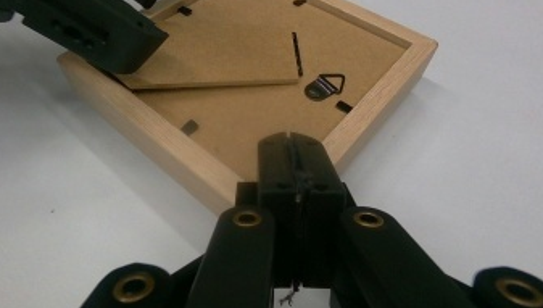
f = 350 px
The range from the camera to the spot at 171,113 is 13.3 centimeters.
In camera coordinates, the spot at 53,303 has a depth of 11.7 centimeters.
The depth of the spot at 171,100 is 13.7 centimeters.
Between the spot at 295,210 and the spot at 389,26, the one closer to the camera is the spot at 295,210.
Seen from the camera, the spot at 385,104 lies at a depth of 13.7 centimeters.
